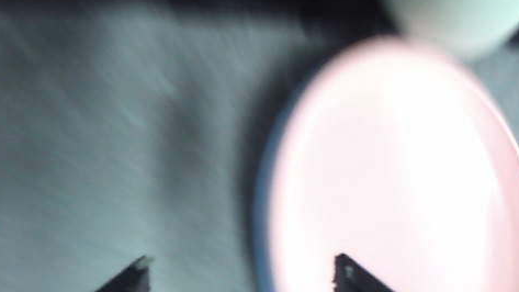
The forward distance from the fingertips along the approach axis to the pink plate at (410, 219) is 15.0cm.
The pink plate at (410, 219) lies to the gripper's right.
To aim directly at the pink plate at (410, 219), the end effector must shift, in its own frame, down.
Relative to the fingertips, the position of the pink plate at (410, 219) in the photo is higher.
